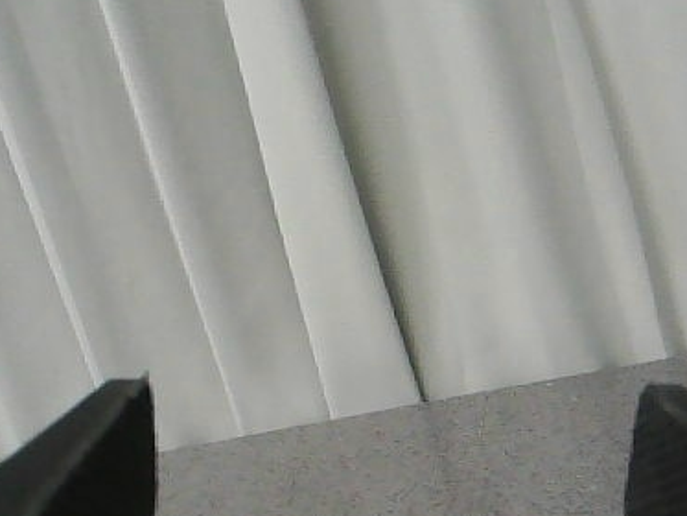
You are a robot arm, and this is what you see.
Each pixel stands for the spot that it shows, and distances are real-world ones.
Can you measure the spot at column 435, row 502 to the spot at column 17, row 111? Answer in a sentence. The vector from the spot at column 435, row 502 to the spot at column 17, row 111 has a length of 51.3 cm.
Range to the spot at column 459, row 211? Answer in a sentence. The depth at the spot at column 459, row 211 is 83.0 cm.
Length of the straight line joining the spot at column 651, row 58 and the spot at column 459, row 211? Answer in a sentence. The estimated distance from the spot at column 459, row 211 to the spot at column 651, row 58 is 21.3 cm.
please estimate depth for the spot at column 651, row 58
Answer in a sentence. Along the camera's viewing axis, the spot at column 651, row 58 is 74.7 cm out.
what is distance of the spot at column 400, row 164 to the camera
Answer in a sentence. Measured from the camera, the spot at column 400, row 164 is 83.1 cm away.
